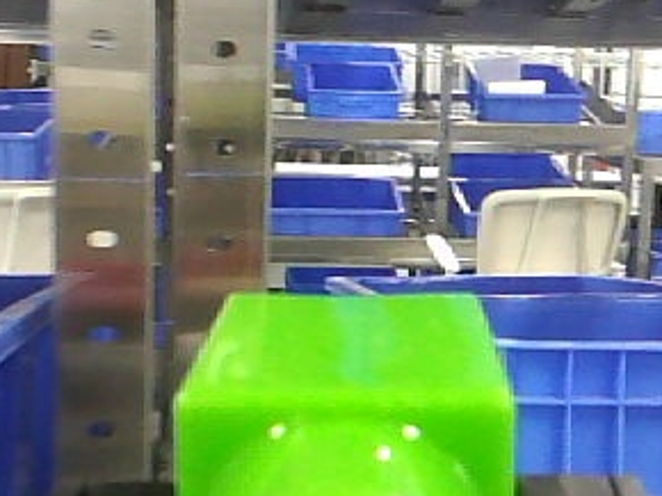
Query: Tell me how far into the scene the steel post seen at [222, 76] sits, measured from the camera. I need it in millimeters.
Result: 586
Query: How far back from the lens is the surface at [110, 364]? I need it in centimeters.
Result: 57.7
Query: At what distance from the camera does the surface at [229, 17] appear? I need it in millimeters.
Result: 577
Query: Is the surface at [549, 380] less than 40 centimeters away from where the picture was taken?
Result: No
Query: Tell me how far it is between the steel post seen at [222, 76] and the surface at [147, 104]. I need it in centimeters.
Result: 6.6
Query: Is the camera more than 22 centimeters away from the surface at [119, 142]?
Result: Yes
